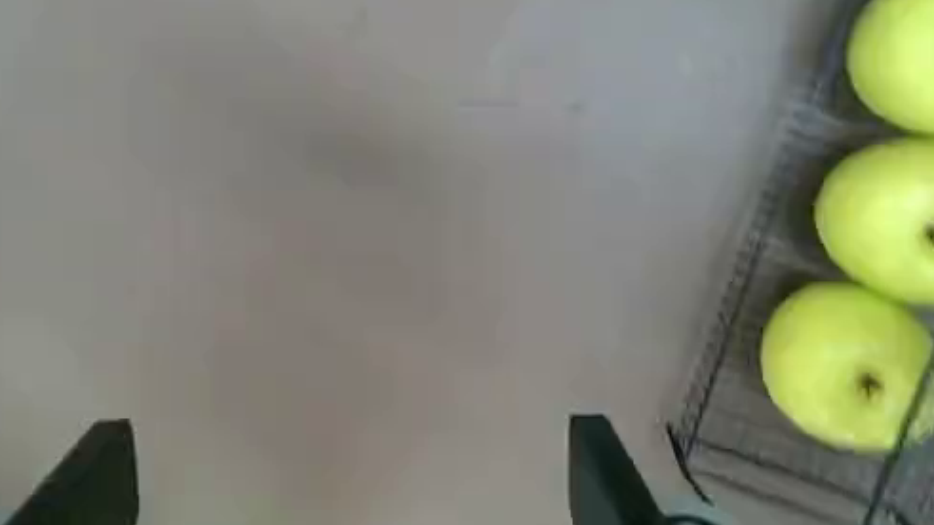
> how far the green apple at (847, 350) from gripper fingers
448 mm.
